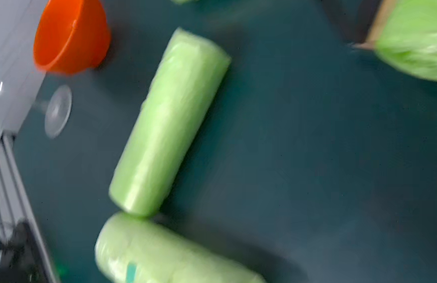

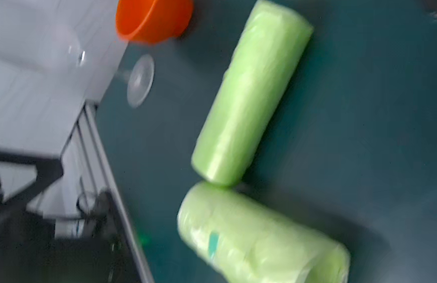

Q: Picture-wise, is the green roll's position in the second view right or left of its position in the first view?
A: right
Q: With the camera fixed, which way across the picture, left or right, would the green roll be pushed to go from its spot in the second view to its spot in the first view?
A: left
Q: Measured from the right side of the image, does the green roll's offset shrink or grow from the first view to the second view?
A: shrink
